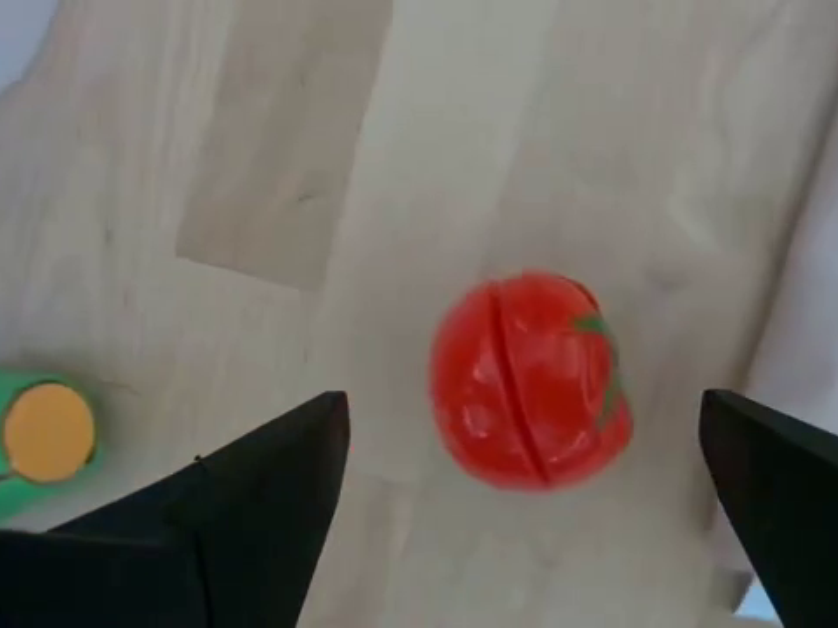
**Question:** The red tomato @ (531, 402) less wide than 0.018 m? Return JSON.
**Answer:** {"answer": false}

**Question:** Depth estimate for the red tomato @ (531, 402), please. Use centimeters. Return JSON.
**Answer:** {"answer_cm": 12.2}

